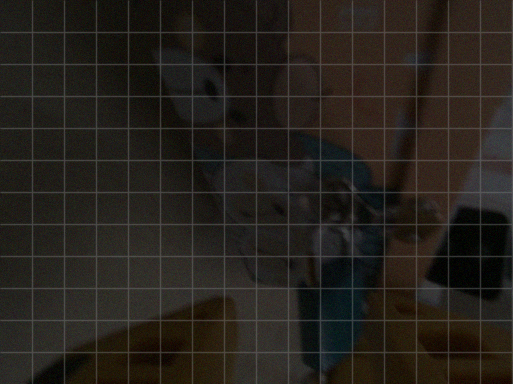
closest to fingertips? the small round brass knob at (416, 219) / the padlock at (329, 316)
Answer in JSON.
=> {"estimate": "padlock"}
